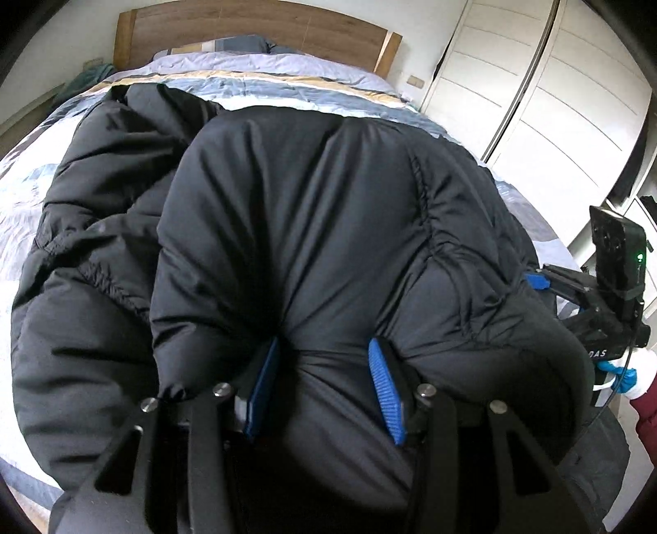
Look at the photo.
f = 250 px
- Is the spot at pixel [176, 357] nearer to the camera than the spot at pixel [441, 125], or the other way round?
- the spot at pixel [176, 357]
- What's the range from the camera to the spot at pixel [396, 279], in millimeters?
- about 113 mm
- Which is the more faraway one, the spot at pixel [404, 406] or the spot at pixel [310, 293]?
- the spot at pixel [310, 293]
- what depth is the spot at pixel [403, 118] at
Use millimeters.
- about 847 mm
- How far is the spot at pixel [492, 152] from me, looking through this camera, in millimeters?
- about 1279 mm
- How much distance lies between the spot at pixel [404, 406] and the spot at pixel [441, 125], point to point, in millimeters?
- about 2177 mm
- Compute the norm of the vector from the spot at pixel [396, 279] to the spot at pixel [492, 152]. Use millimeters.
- about 1802 mm
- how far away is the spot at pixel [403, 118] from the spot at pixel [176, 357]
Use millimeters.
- about 1082 mm
